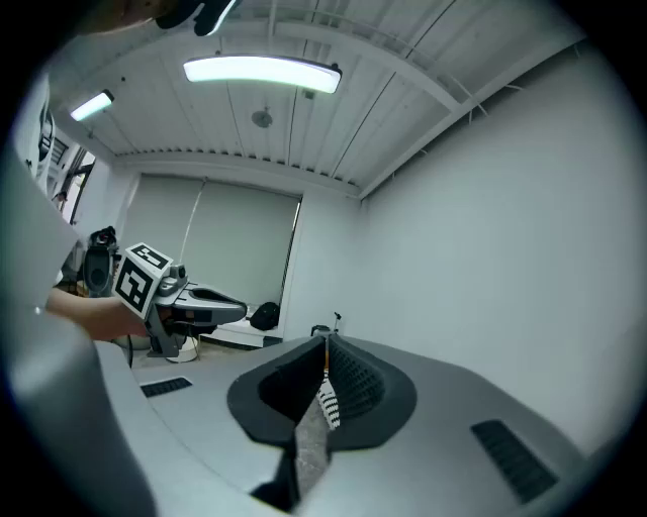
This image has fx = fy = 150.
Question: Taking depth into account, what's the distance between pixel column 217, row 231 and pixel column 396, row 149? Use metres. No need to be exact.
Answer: 3.0

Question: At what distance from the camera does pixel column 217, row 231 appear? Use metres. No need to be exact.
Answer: 2.3

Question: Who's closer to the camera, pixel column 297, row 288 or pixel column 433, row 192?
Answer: pixel column 433, row 192

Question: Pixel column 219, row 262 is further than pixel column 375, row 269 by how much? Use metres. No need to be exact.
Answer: 0.3

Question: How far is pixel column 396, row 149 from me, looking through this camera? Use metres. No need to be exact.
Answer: 1.6

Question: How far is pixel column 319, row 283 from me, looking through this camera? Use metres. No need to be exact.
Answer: 2.5

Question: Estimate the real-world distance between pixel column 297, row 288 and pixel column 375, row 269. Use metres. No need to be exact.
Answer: 1.2

